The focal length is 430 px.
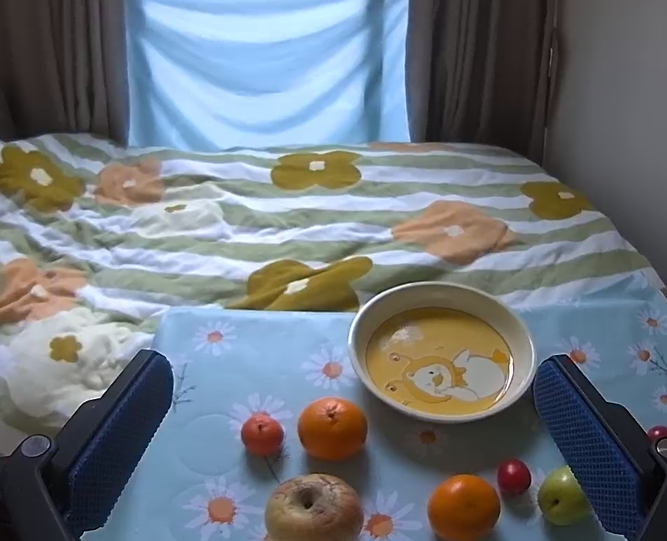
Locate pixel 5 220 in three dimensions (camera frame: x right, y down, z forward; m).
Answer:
(-0.869, -0.107, 0.893)

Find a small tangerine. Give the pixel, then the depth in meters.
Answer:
[262,434], 0.358 meters

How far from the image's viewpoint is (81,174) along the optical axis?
119.2 centimetres

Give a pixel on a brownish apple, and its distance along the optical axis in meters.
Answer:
(314, 518), 0.263 meters

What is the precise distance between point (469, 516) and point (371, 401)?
16.6 centimetres

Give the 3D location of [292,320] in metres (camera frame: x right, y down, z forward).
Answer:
(-0.049, 0.060, 0.515)

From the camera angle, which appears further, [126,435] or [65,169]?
[65,169]

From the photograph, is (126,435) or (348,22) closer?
(126,435)

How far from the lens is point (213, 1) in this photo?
4.339 ft

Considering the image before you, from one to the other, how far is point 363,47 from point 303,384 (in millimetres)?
1428

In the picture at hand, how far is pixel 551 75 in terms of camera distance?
1326mm

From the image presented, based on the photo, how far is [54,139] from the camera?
48.09 inches

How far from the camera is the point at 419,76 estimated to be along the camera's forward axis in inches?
56.53

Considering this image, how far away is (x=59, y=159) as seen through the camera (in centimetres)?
118.2

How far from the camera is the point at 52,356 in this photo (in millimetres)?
646

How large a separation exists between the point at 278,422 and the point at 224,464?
0.216ft

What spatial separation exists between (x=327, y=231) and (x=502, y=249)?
0.408 metres

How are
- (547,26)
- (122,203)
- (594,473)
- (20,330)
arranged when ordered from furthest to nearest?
(547,26), (122,203), (20,330), (594,473)

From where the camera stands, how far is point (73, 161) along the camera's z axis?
1219 mm
